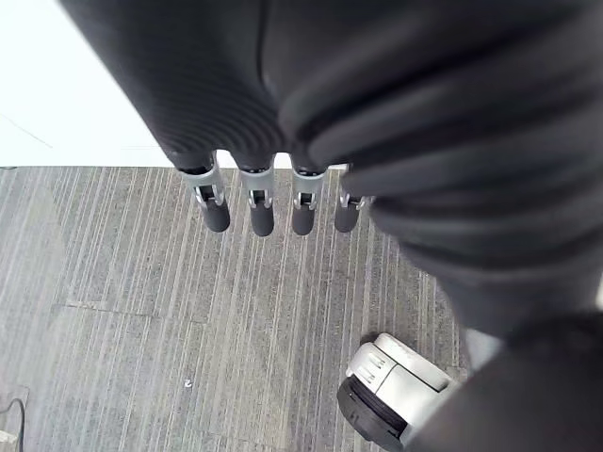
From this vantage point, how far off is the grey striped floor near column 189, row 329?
About 0.586 metres.
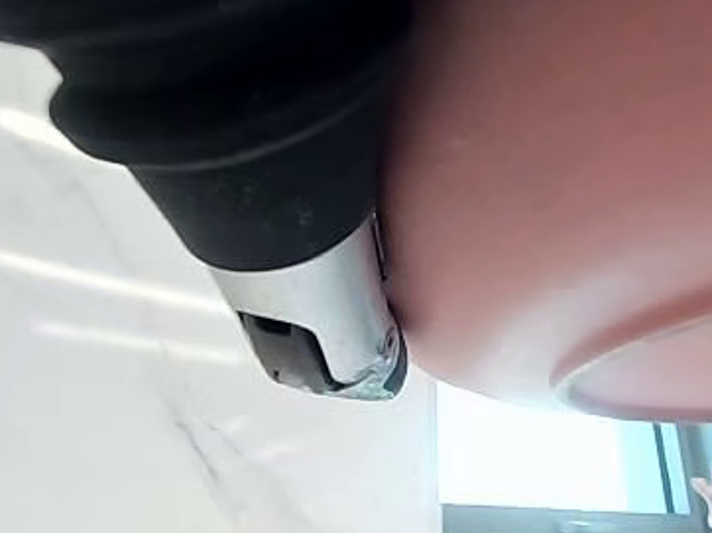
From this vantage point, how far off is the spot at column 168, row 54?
About 0.060 metres.
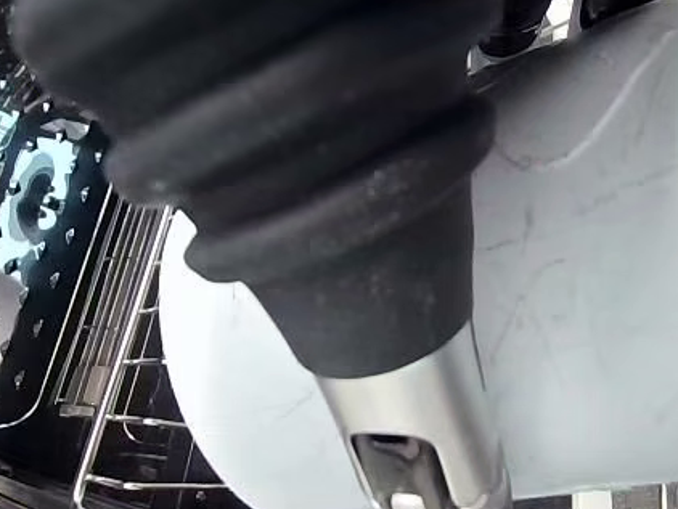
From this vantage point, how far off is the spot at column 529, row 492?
About 0.088 metres.
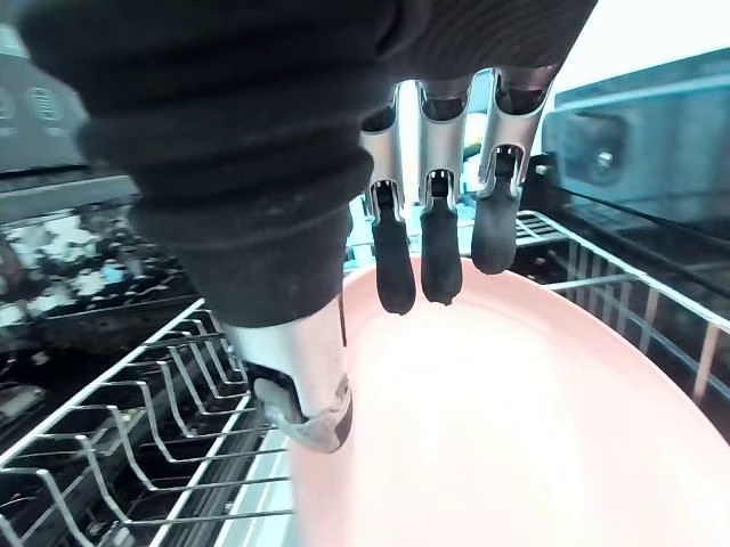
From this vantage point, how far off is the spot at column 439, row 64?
About 0.067 metres.
